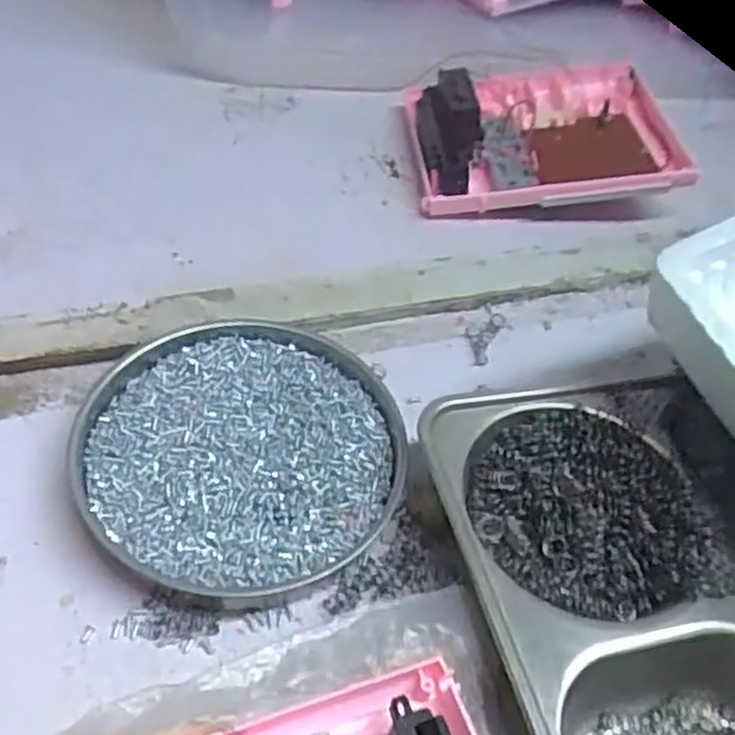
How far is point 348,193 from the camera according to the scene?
0.48 m

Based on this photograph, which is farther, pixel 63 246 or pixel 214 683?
pixel 63 246

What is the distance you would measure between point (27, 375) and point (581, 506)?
0.26 metres

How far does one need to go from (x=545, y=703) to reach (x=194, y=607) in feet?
0.44

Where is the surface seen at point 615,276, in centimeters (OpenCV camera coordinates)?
(14.6, -5.3, 44.9)

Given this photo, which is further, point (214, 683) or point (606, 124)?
point (606, 124)

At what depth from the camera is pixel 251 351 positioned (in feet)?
1.19

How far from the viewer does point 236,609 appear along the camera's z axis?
0.29 meters

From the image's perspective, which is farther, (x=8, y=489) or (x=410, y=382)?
(x=410, y=382)

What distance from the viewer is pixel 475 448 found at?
321 mm

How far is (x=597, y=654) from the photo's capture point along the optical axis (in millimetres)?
265

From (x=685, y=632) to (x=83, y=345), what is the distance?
0.29 metres

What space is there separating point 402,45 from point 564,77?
12.7 centimetres

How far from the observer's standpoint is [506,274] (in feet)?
1.43

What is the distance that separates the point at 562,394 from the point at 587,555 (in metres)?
0.07

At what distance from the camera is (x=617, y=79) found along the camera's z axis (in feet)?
1.77

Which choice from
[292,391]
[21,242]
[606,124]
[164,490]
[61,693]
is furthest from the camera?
[606,124]

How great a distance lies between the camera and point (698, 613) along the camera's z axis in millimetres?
277

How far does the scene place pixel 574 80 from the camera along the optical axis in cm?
54.1

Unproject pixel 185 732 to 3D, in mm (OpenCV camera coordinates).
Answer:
(-55, 110, 231)

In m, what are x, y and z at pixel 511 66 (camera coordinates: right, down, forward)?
(0.104, -0.216, 0.549)

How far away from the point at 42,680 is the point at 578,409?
23.8 centimetres

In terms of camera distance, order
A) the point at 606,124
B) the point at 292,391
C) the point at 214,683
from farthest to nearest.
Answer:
the point at 606,124
the point at 292,391
the point at 214,683
